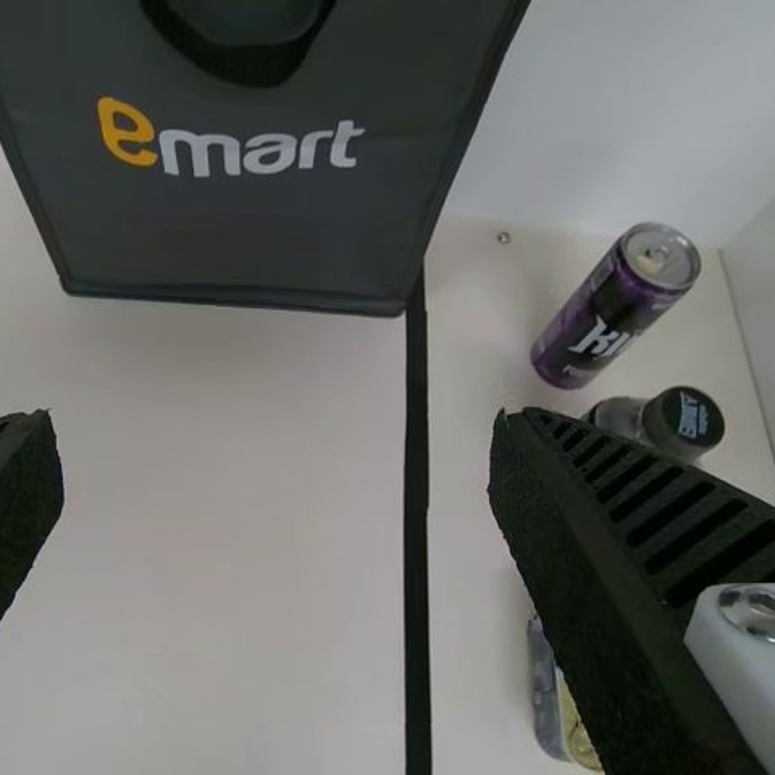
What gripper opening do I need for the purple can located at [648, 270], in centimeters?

5.4 cm, roughly.

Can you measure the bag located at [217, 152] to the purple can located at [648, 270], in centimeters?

My estimate is 28.6 cm.

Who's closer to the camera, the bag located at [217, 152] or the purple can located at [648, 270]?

Pretty sure it's the bag.

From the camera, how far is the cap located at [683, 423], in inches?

The depth is 13.7 in.

